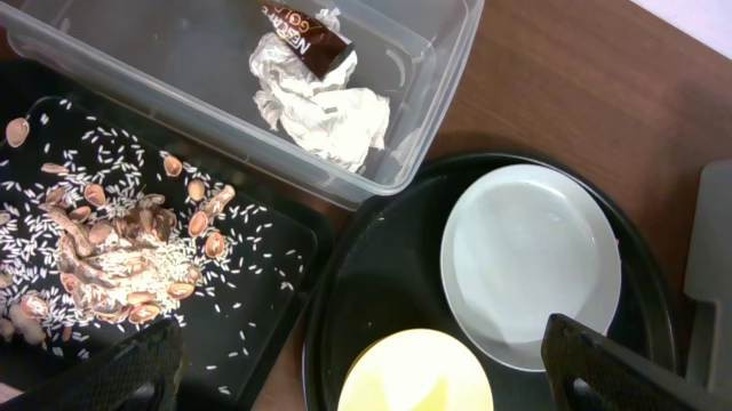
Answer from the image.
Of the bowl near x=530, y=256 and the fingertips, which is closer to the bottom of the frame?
The fingertips
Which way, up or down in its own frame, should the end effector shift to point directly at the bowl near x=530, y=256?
Down
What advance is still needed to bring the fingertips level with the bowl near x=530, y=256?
23.1 centimeters
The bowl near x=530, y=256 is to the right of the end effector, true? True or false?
True
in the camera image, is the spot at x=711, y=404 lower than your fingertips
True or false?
True
